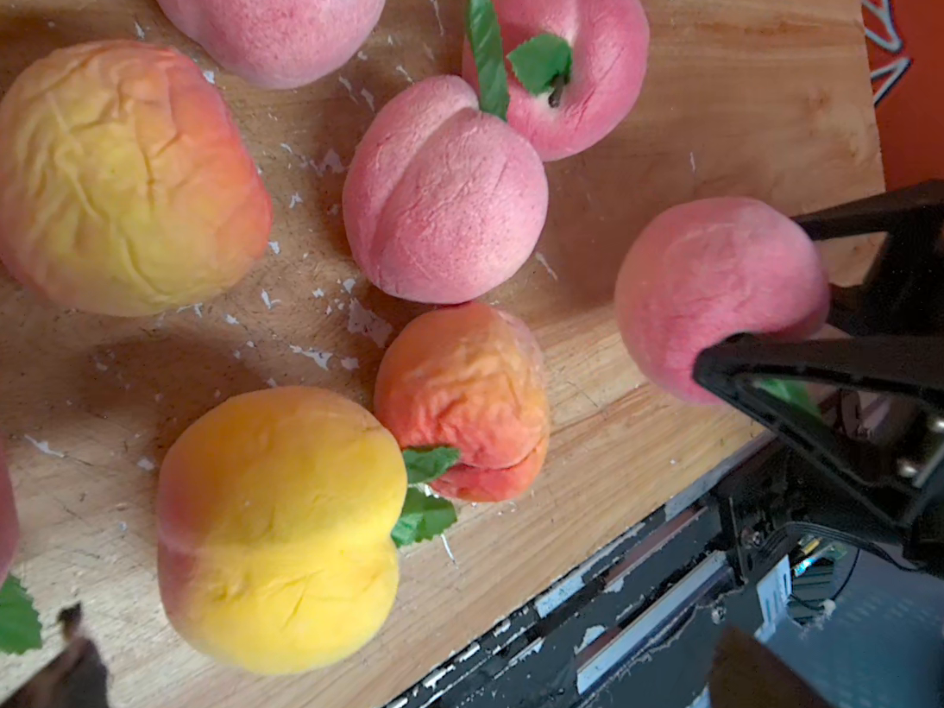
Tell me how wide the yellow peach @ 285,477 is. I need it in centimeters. approximately 6.5 centimeters
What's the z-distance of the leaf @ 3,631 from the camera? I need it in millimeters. approximately 150 millimeters
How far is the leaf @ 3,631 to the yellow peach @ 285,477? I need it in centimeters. approximately 8.2 centimeters
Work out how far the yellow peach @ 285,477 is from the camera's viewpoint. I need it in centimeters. approximately 15.1 centimeters
